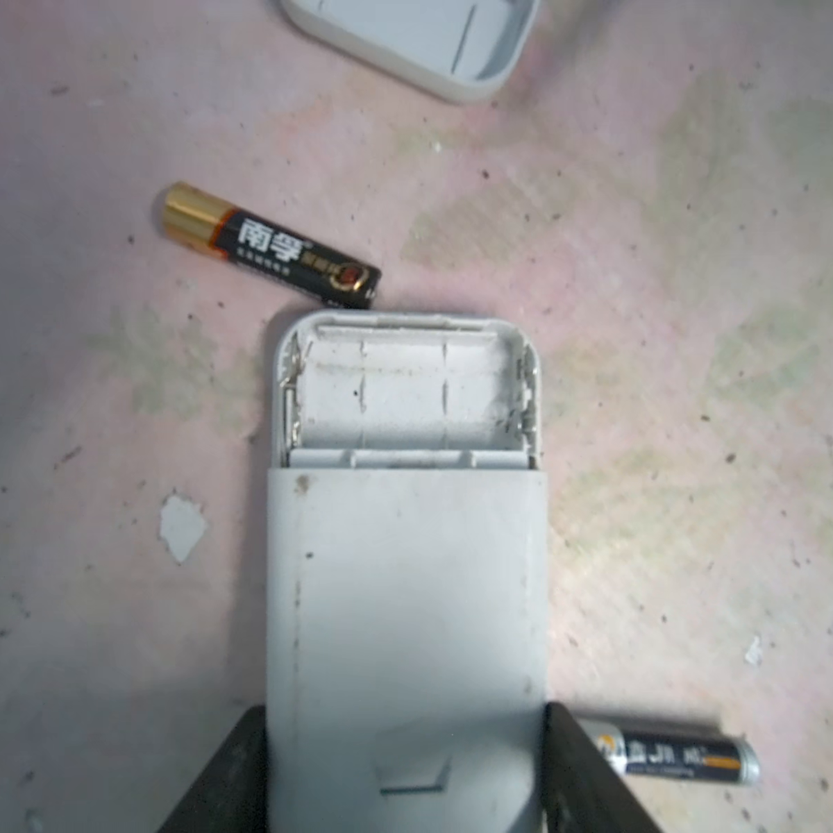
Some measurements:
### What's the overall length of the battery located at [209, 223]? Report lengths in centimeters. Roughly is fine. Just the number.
5

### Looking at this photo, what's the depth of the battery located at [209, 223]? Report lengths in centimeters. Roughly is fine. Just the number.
10

